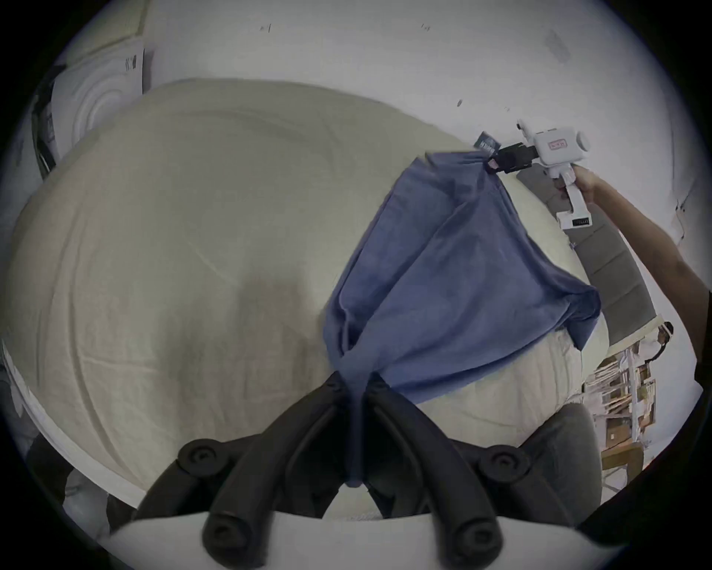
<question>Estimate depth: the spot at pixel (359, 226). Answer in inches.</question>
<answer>Approximately 8.5 in.</answer>
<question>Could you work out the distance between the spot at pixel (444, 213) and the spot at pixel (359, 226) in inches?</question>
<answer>That's roughly 5.4 in.</answer>
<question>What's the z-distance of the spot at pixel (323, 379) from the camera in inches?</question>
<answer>It's 5.4 in away.</answer>
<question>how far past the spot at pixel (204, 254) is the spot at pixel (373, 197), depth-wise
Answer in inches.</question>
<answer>Around 4.0 in deeper.</answer>
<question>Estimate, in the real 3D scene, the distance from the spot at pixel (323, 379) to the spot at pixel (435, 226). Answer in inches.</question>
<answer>The distance is about 8.6 in.</answer>
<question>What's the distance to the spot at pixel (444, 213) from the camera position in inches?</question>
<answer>It's about 10.6 in away.</answer>
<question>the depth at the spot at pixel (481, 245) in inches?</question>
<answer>About 10.4 in from the camera.</answer>
